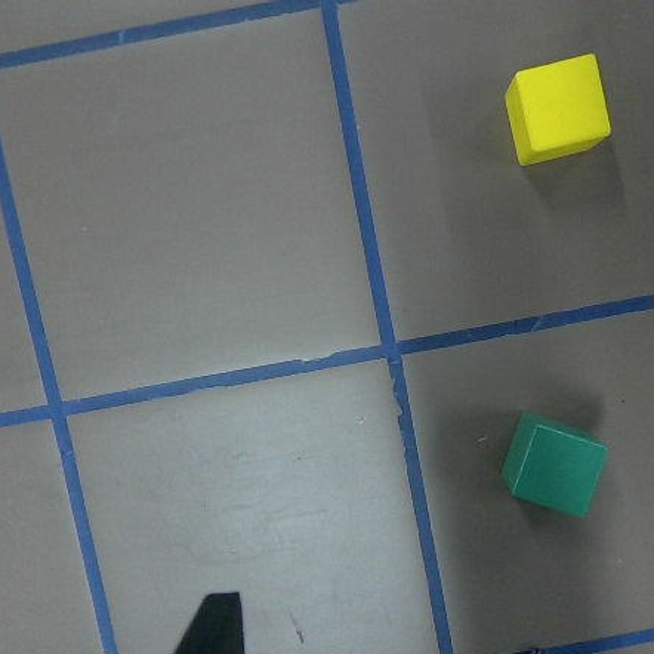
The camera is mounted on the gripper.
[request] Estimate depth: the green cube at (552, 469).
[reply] ~435 mm
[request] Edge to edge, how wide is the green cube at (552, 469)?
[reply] ~60 mm
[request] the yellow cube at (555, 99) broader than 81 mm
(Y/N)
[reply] N
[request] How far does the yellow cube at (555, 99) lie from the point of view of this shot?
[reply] ~415 mm
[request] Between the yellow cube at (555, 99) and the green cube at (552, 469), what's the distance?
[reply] ~229 mm
